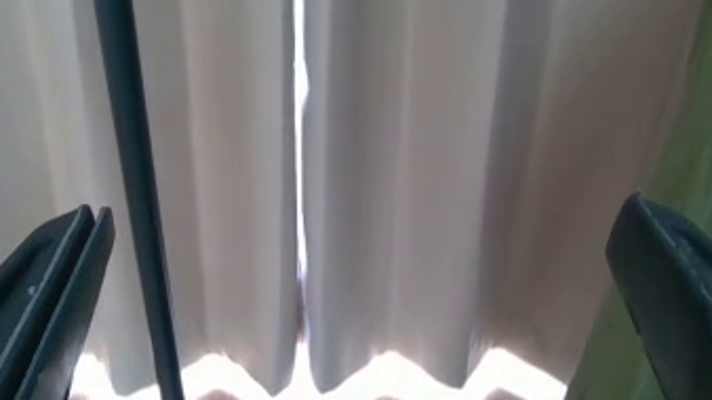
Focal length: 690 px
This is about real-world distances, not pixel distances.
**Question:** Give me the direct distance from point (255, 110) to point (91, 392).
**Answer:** 49.8 centimetres.

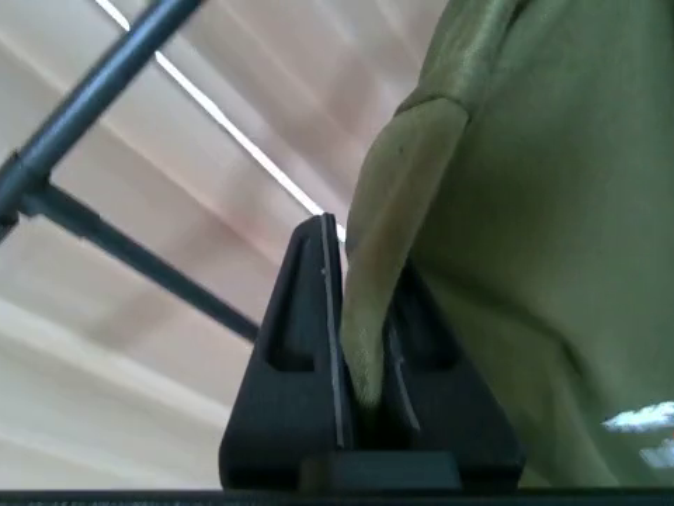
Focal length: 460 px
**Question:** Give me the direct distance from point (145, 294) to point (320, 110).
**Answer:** 38.1 centimetres.

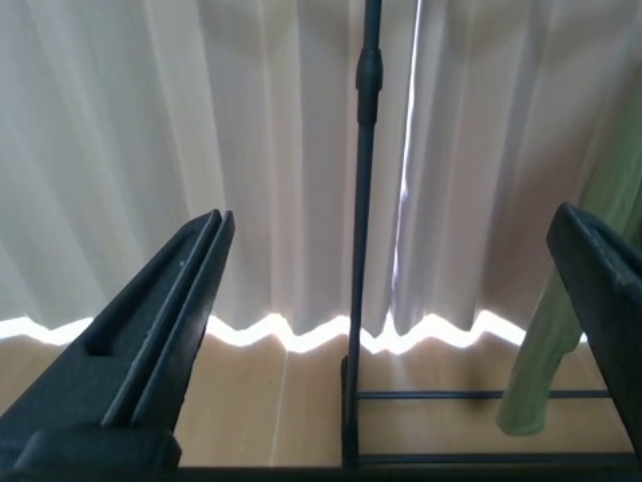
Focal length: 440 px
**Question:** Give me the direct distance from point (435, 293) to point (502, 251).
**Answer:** 20.5 centimetres.

